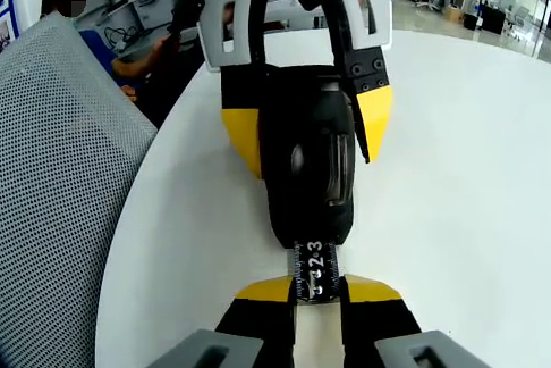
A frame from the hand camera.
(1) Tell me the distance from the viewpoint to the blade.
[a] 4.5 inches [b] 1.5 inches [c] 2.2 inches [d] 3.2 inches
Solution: a
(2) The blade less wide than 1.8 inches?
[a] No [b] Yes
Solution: b
